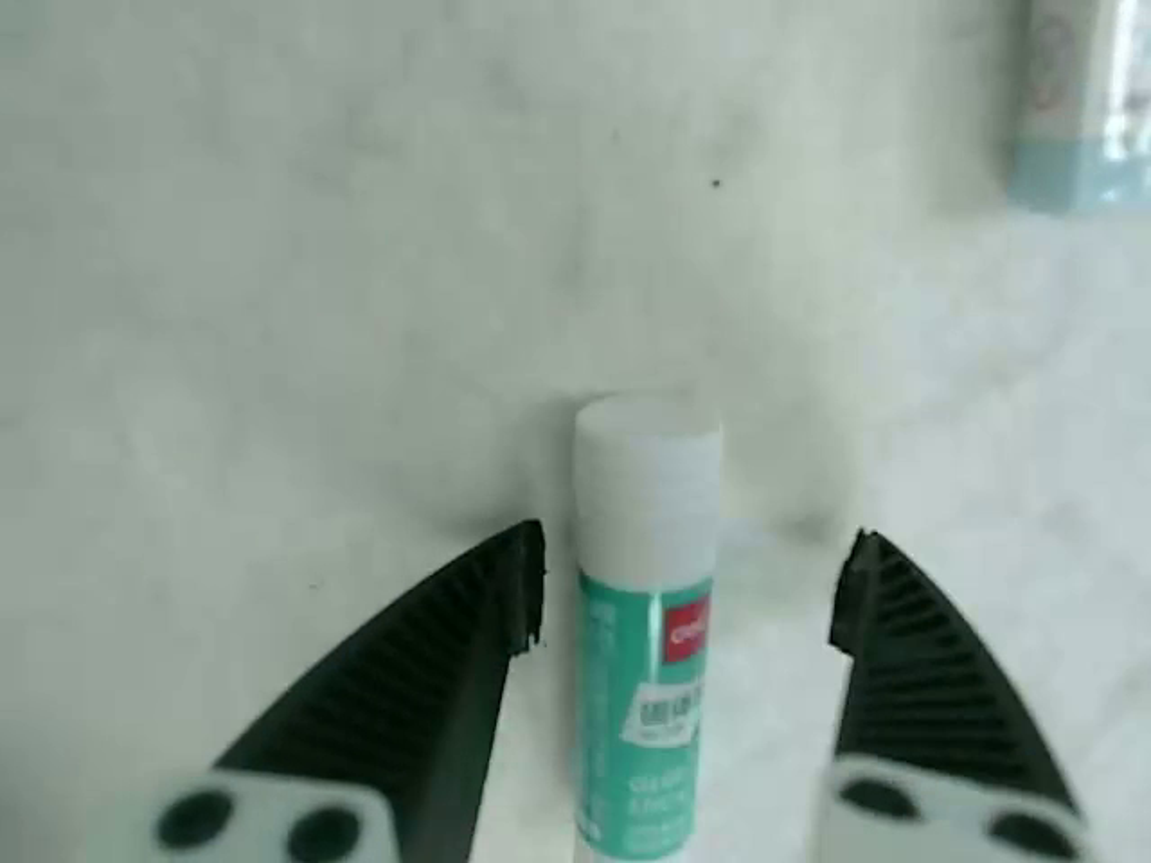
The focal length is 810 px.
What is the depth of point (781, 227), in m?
0.132
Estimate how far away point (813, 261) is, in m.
0.134
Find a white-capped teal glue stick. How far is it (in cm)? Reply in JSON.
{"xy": [650, 450], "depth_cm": 12.3}
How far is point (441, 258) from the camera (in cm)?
13.0
